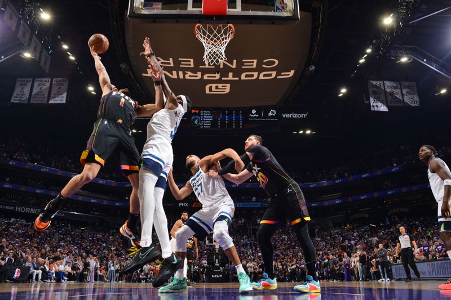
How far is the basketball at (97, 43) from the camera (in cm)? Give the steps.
Edges: (87, 43), (109, 43)
True size ≈ 28.7 cm
Size in pixels = 109 - 87 = 22 px
Focal length ≈ 320 px
Depth = focal length · true size / size in pixels = 320 · 28.7 / 22 = 417.5 cm
